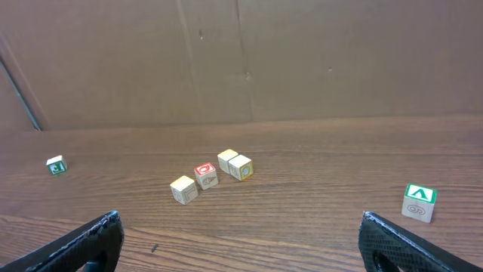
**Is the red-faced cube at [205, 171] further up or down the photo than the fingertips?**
The red-faced cube at [205, 171] is further up in the photo.

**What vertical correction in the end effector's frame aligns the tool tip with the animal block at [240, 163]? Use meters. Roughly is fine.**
The gripper's vertical error to the animal block at [240, 163], expressed in its own frame, is 0.15 meters down.

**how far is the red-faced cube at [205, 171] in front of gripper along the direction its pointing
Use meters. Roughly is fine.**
0.28 meters or so.

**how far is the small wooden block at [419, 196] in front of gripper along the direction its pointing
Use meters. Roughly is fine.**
Approximately 0.17 meters.

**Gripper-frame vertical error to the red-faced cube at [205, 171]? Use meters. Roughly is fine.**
The gripper's vertical error to the red-faced cube at [205, 171], expressed in its own frame, is 0.16 meters down.

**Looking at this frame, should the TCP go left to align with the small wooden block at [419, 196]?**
nope

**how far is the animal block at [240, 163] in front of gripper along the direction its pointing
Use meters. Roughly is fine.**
Estimated 0.29 meters.

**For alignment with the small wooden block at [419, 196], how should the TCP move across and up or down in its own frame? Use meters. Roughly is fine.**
The gripper should go 0.22 meters right and 0.12 meters down.

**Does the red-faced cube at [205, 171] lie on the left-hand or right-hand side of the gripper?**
Pretty sure it's left.

